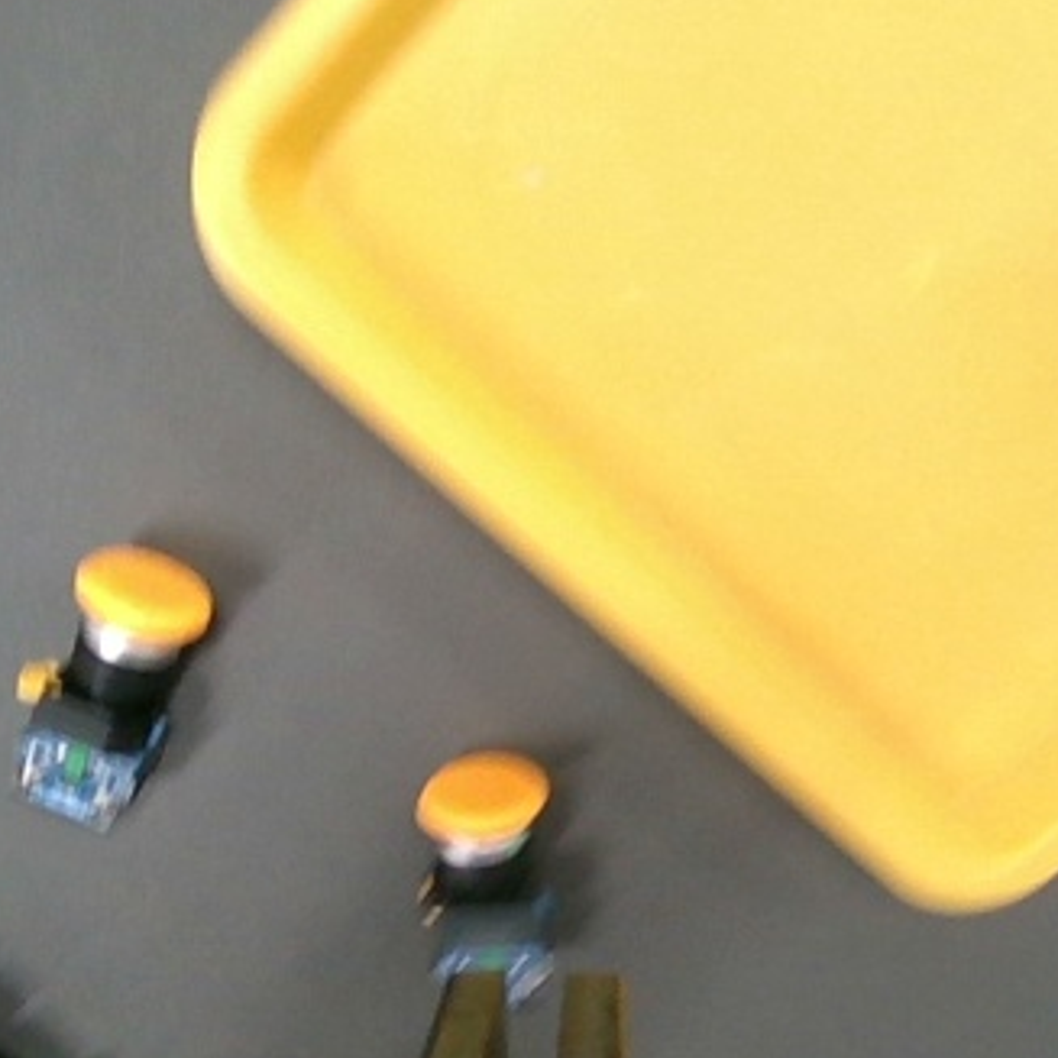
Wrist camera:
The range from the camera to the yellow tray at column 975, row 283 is 363 millimetres.
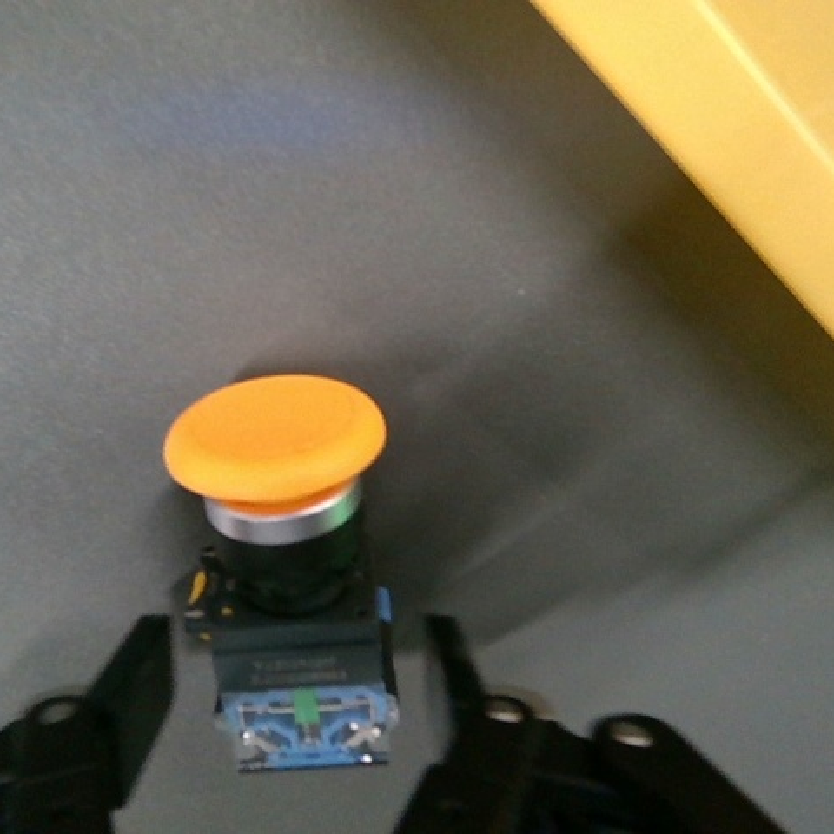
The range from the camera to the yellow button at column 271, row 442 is 107 millimetres.
